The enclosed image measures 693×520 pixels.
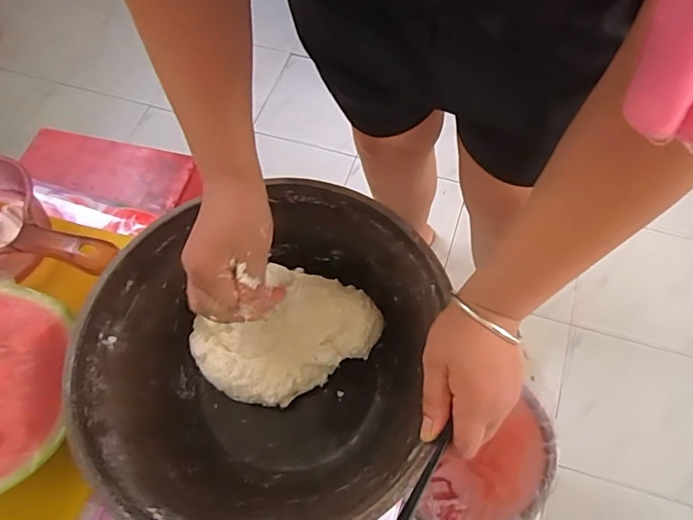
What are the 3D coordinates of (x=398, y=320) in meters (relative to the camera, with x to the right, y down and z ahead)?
(0.053, 0.061, 0.502)

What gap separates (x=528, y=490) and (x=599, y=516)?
1.087 feet

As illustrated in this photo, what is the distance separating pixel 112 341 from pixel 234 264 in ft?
0.489

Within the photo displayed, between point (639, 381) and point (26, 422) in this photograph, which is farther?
point (639, 381)

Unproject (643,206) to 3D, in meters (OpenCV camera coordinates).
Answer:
(0.180, -0.033, 0.290)

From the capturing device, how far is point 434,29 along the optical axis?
0.506 meters

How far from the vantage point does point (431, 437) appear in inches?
14.25

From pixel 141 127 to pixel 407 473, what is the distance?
1.302m

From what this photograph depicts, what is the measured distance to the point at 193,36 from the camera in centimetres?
38.0

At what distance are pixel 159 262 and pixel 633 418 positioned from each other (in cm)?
95.0

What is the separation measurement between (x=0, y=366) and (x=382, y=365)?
1.076 ft

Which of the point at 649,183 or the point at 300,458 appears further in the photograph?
the point at 300,458

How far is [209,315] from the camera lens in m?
0.441

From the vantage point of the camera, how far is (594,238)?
1.030 feet

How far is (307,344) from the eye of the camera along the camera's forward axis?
469mm

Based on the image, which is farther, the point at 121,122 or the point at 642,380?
the point at 121,122

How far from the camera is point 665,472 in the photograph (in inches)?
36.06

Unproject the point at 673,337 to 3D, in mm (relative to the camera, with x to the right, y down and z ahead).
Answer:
(712, 169, 1032)

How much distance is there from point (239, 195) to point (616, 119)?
272 mm

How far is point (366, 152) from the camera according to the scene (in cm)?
76.1

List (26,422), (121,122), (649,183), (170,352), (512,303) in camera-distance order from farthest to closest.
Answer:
(121,122) > (170,352) > (26,422) > (512,303) > (649,183)

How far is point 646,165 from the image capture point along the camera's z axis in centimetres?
27.8

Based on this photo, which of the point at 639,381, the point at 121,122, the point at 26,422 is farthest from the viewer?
the point at 121,122
